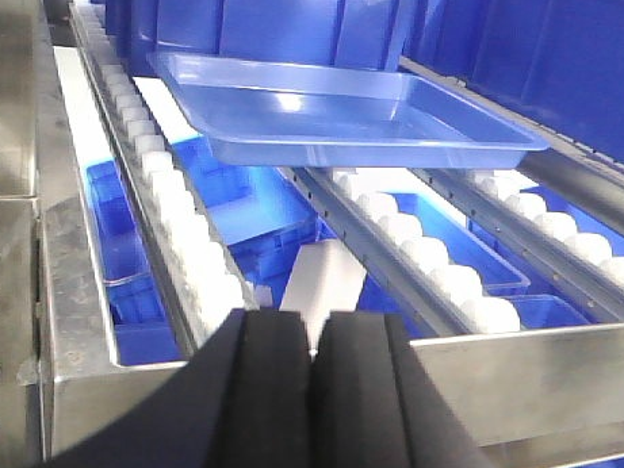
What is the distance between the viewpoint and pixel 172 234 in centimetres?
40.2

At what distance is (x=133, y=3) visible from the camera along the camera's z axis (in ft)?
2.060

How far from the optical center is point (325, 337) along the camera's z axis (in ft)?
0.347

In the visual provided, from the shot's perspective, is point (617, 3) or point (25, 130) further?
point (617, 3)

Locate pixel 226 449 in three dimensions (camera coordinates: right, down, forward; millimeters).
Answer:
(-10, 25, 77)

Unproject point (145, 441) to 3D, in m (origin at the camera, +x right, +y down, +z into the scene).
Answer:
(-0.018, 0.023, 0.075)

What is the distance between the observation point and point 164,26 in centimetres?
65.9

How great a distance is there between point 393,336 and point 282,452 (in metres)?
0.034

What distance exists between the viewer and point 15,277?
34.5 centimetres

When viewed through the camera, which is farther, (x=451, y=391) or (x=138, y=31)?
(x=138, y=31)

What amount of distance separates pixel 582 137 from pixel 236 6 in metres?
0.405

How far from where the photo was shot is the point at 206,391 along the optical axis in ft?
0.287

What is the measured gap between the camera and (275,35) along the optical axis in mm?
709

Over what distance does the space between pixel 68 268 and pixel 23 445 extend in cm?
16.4

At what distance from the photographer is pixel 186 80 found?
2.203ft

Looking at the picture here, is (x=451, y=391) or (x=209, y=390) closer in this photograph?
(x=209, y=390)

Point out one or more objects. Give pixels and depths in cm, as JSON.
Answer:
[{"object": "blue tray", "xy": [336, 111], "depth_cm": 66.9}]
